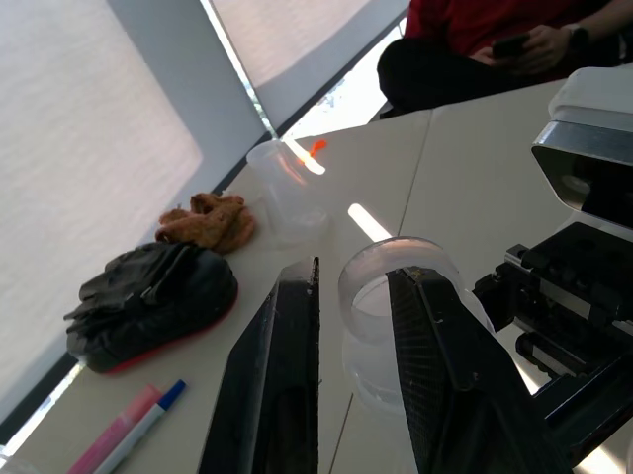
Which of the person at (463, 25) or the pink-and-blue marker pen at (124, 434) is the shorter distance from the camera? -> It looks like the pink-and-blue marker pen is nearer.
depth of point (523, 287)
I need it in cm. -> The depth is 15.8 cm.
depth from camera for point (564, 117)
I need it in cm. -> Maybe 12.8 cm.
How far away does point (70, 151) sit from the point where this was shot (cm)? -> Point (70, 151) sits about 77.0 cm away.
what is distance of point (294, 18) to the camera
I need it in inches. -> 51.9 in.
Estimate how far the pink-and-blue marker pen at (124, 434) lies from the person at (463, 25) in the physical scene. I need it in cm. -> Just about 123.7 cm.
